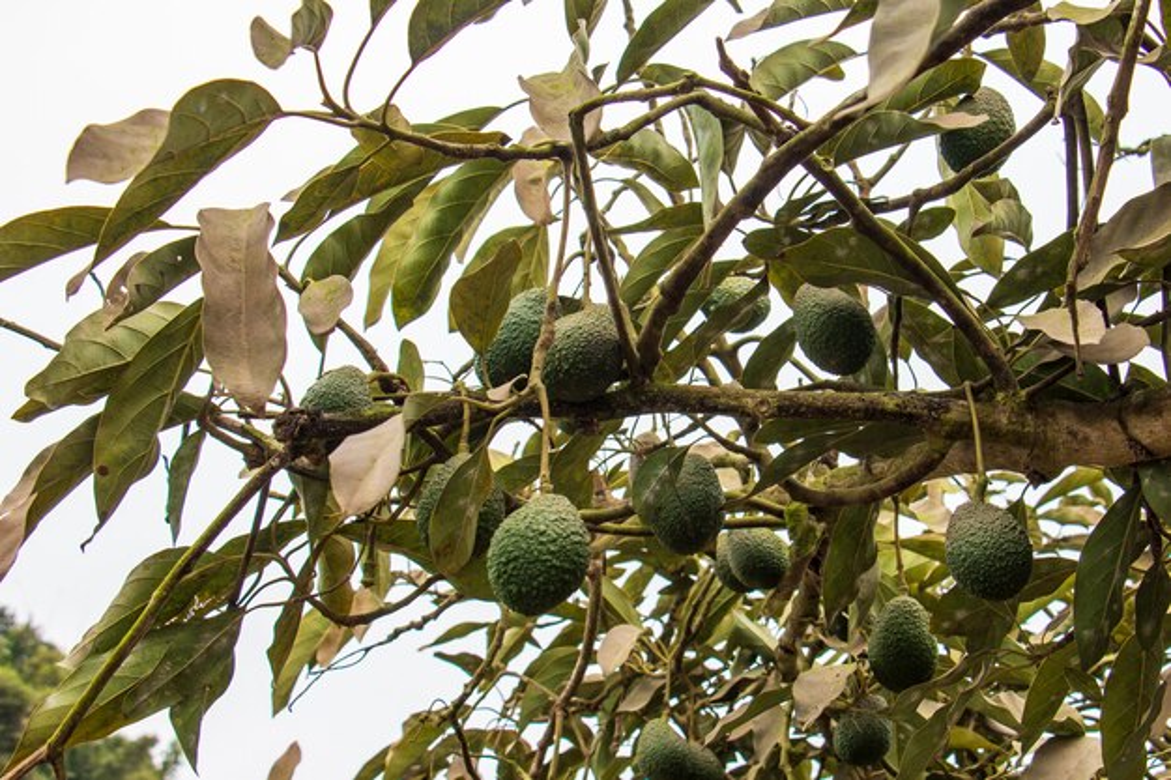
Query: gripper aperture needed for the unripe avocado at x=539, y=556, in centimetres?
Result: 6.9
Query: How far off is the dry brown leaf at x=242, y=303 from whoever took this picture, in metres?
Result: 1.335
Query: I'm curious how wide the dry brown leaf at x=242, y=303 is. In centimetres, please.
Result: 5.5
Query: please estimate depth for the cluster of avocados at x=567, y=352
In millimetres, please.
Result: 1404
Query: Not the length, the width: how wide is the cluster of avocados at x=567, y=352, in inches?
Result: 3.8
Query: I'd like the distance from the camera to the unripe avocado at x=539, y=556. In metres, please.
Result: 1.332
